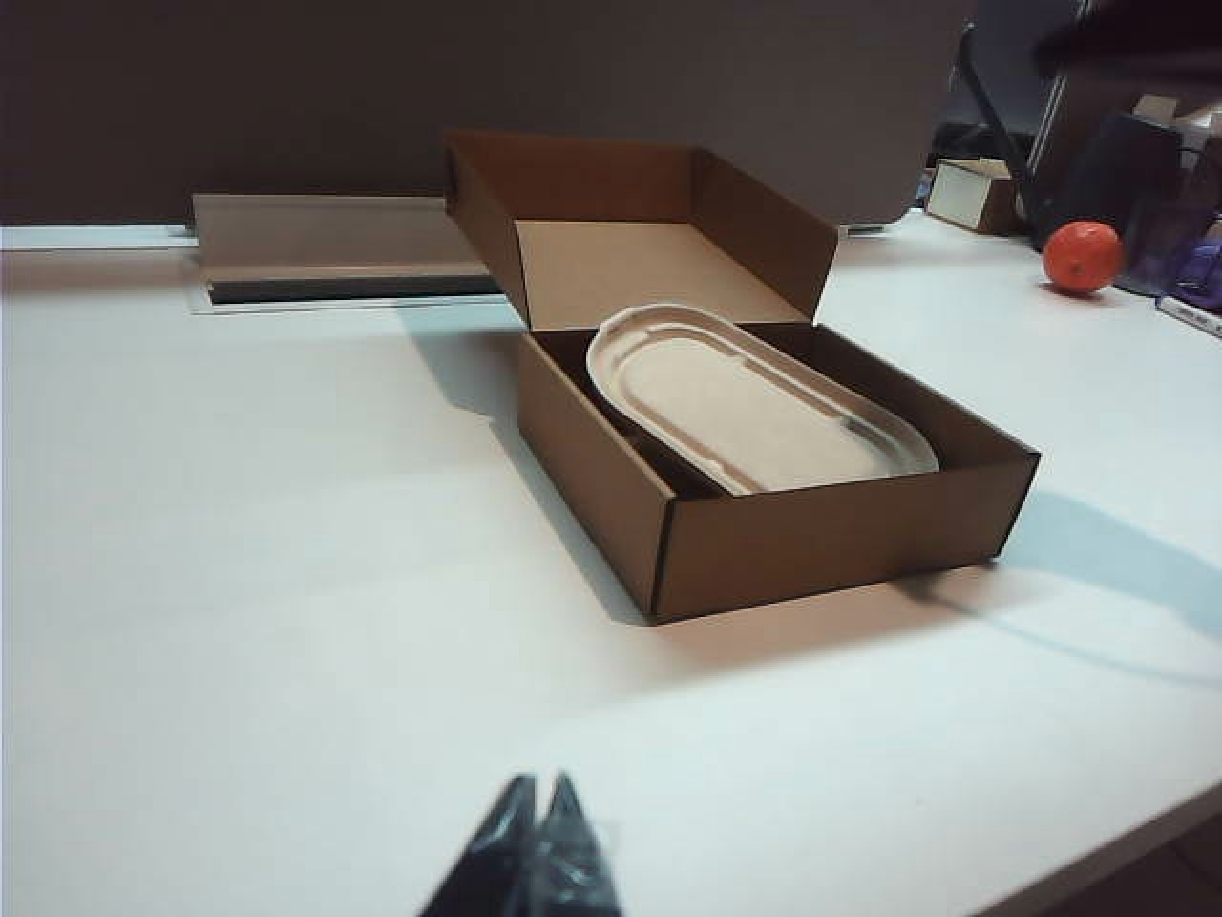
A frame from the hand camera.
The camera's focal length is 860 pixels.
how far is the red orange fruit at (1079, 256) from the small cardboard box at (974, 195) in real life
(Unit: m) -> 0.305 metres
